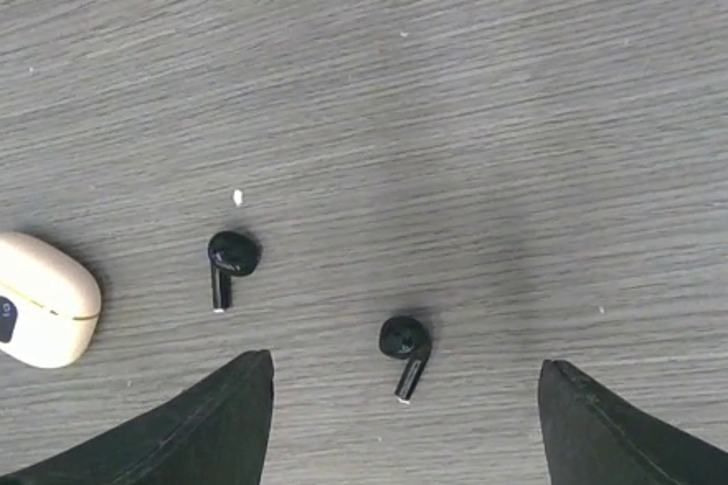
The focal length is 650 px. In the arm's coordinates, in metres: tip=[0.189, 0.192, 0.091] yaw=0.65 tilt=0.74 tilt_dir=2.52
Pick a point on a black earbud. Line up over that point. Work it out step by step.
Black earbud: pixel (403, 335)
Going straight down, the gripper lands at: (464, 317)
Gap right in the image ≈ -0.018 m
Gap up in the image ≈ -0.006 m
Image right, in the arm's axes = (cos(yaw), sin(yaw)) = (cos(0.65), sin(0.65)) = (0.796, 0.605)
Image up, in the arm's axes = (-sin(yaw), cos(yaw)) = (-0.605, 0.796)
Move = gap right * image right + gap up * image up = -0.018 * (0.796, 0.605) + (-0.006) * (-0.605, 0.796) = (-0.011, -0.016) m
Target = tip + move = (0.189, 0.192) + (-0.011, -0.016) = (0.178, 0.176) m
Distance to move = sqrt((-0.011)^2 + (-0.016)^2) = 0.019 m
Lined up already (within 0.02 m)? 0.019 < 0.02, so yes
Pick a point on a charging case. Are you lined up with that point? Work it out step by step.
Charging case: pixel (28, 297)
Going straight down, the gripper lands at: (464, 317)
Gap right in the image ≈ -0.155 m
Gap up in the image ≈ 0.002 m
Image right, in the arm's axes = (cos(yaw), sin(yaw)) = (cos(0.65), sin(0.65)) = (0.796, 0.605)
Image up, in the arm's axes = (-sin(yaw), cos(yaw)) = (-0.605, 0.796)
Move = gap right * image right + gap up * image up = -0.155 * (0.796, 0.605) + 0.002 * (-0.605, 0.796) = (-0.125, -0.092) m
Target = tip + move = (0.189, 0.192) + (-0.125, -0.092) = (0.064, 0.100) m
Distance to move = sqrt((-0.125)^2 + (-0.092)^2) = 0.155 m
Lined up (within 0.02 m)? 0.155 >= 0.02, so no
